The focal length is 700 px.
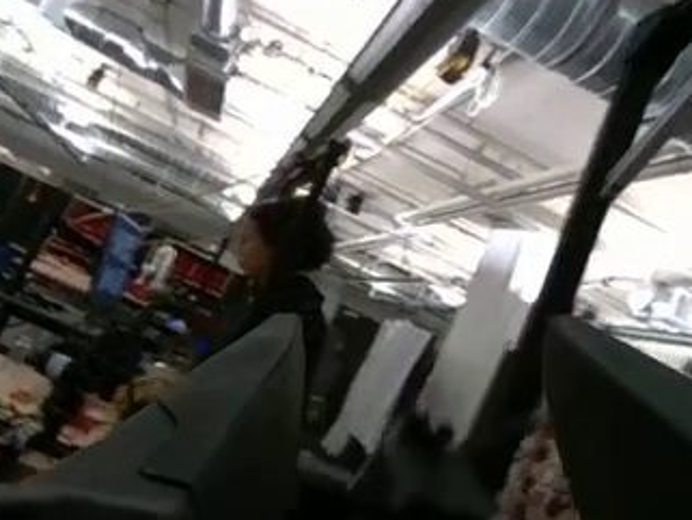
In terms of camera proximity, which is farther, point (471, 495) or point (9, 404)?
point (9, 404)

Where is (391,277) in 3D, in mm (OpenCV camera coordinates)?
(362, 131, 5541)

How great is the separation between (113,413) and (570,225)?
5.952ft

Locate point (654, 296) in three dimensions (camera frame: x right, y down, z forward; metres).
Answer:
(2.115, 0.249, 4.719)

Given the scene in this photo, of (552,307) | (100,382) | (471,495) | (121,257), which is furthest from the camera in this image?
(121,257)

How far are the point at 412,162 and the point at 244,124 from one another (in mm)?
1358

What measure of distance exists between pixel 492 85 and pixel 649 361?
399.4 cm

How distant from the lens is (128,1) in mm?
5031

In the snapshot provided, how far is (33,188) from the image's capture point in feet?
18.019

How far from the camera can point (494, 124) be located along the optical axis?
4.287 m

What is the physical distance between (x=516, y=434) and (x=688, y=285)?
4341 millimetres

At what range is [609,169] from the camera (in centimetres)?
77.5

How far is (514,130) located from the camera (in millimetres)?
4280

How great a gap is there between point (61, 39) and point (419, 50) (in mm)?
4035

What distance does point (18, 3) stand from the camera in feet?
16.476

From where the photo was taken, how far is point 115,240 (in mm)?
3476

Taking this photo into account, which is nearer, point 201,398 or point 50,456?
point 201,398

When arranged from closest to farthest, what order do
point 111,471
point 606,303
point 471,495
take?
1. point 111,471
2. point 471,495
3. point 606,303

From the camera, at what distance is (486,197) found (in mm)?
5100

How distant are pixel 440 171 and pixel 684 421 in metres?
5.358

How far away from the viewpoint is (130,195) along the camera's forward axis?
5576 mm

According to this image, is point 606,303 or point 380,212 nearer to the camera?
point 606,303

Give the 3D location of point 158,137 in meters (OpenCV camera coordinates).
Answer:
(-1.477, -0.975, 5.524)
